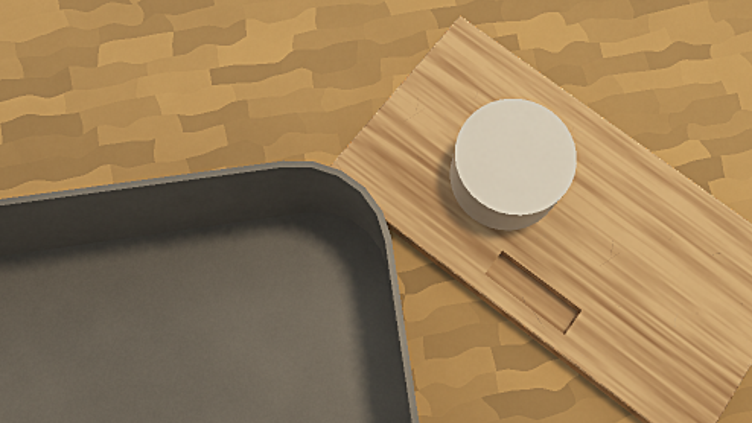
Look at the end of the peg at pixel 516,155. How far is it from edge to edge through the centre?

~0.046 m

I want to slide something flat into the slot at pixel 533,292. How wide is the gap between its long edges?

~0.012 m

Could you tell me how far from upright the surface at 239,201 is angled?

~0°

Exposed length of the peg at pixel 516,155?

~0.026 m

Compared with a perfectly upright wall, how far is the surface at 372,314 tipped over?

~90°

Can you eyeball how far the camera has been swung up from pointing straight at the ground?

~14°

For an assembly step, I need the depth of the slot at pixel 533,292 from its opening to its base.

~0.007 m

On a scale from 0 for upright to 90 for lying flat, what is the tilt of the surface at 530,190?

~90°

